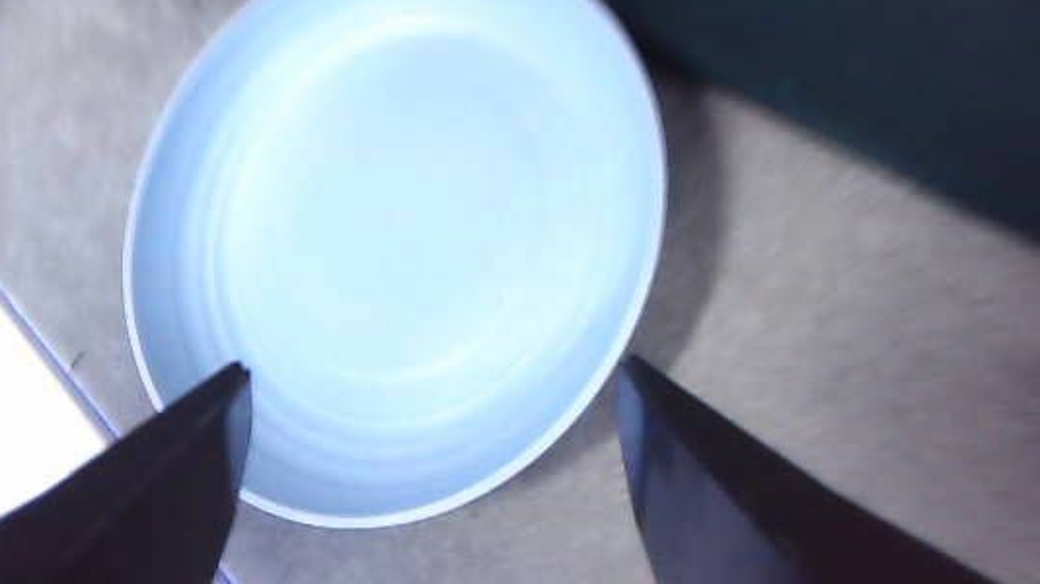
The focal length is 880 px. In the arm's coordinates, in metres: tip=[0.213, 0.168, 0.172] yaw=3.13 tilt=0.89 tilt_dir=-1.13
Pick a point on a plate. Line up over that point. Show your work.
Plate: pixel (396, 217)
Going straight down, the gripper lands at: (683, 469)
Error right in the image ≈ -0.090 m
Error up in the image ≈ 0.088 m
Image right, in the arm's axes = (cos(yaw), sin(yaw)) = (cos(3.13), sin(3.13)) = (-1.000, 0.012)
Image up, in the arm's axes = (-sin(yaw), cos(yaw)) = (-0.012, -1.000)
Move = error right × image right + error up × image up = -0.090 × (-1.000, 0.012) + 0.088 × (-0.012, -1.000) = (0.089, -0.089) m
Goal = tip + move = (0.213, 0.168) + (0.089, -0.089) = (0.302, 0.079) m
Distance to move = √(0.089² + (-0.089)²) = 0.126 m
Lined up before moving (within 0.02 m)? 0.126 ≥ 0.02, so no
